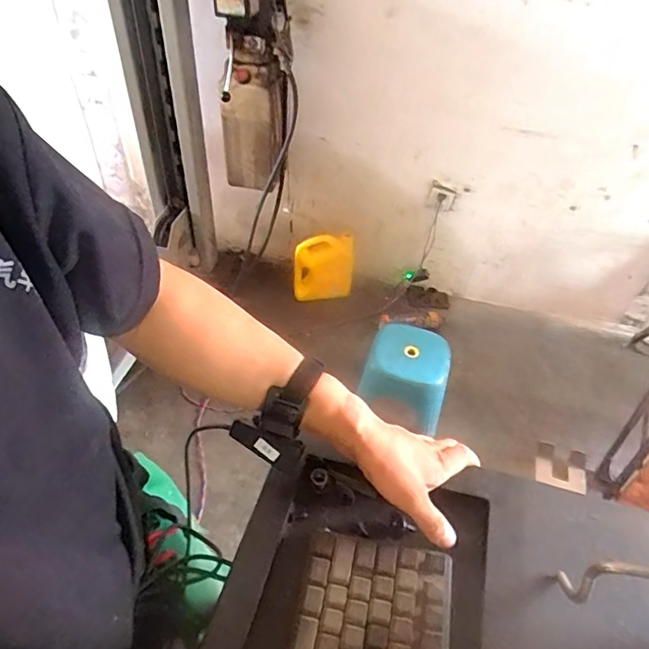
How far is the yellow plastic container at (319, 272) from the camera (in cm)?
195.8
